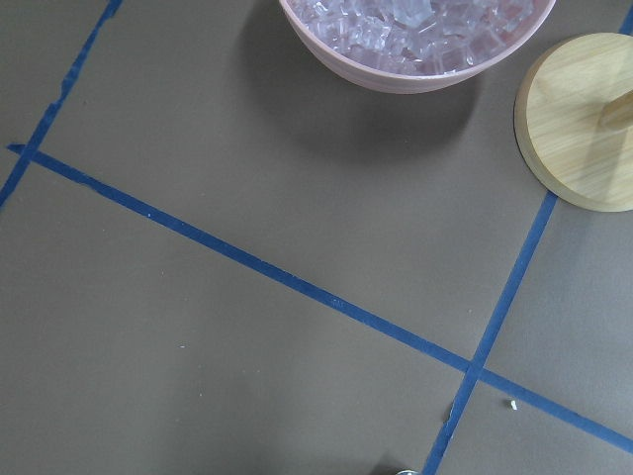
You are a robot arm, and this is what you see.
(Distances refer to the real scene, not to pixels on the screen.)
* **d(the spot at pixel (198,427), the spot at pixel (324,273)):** 154 millimeters
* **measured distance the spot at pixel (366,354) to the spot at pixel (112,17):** 349 millimeters
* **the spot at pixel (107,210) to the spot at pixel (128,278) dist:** 58 millimeters
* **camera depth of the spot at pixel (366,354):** 360 millimeters
